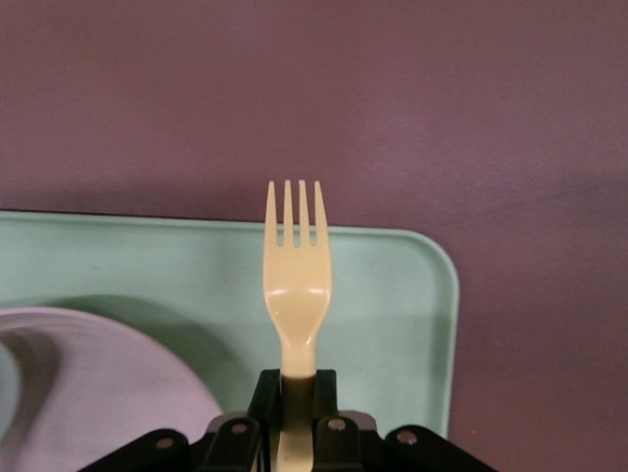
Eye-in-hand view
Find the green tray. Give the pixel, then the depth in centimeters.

<388, 292>, 23.5 cm

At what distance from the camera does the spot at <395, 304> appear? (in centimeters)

23.6 cm.

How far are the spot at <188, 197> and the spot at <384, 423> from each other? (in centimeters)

17.1 cm.

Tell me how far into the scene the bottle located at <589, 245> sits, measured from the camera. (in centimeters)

No bottle in this image.

